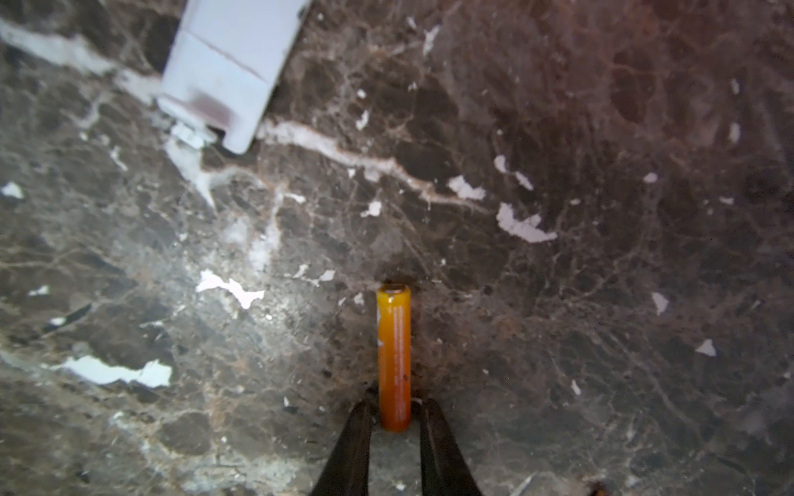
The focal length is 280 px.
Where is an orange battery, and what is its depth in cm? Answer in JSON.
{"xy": [394, 351], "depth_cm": 8.4}
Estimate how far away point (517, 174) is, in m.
0.09
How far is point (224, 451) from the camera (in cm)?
9.6
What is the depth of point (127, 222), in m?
0.08
